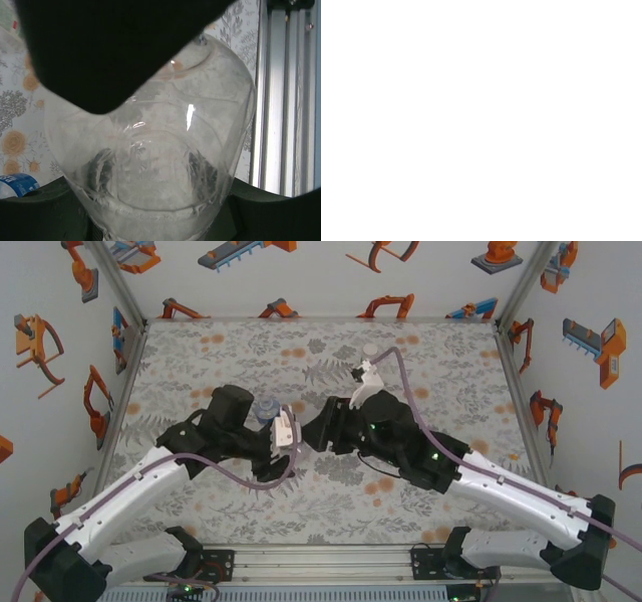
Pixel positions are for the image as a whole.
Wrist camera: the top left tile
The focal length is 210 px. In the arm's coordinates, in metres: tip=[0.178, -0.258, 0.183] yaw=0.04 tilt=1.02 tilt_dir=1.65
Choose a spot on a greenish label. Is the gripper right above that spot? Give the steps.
Greenish label: at (1, 13)
Spot straight below the gripper: (159, 157)
Gap right in the picture ~ -0.225 m
Gap up in the picture ~ 0.206 m
Picture right, in the arm's axes = (cos(yaw), sin(yaw)) = (cos(0.04), sin(0.04)) = (0.999, 0.040)
Picture up, in the arm's axes = (-sin(yaw), cos(yaw)) = (-0.040, 0.999)
Move = gap right * picture right + gap up * picture up = -0.225 * (0.999, 0.040) + 0.206 * (-0.040, 0.999) = (-0.233, 0.197) m
Goal = tip + move = (0.178, -0.258) + (-0.233, 0.197) = (-0.055, -0.061) m
Length of the move = sqrt((-0.233)**2 + 0.197**2) = 0.305 m
Lined up (within 0.02 m)? 0.305 >= 0.02, so no
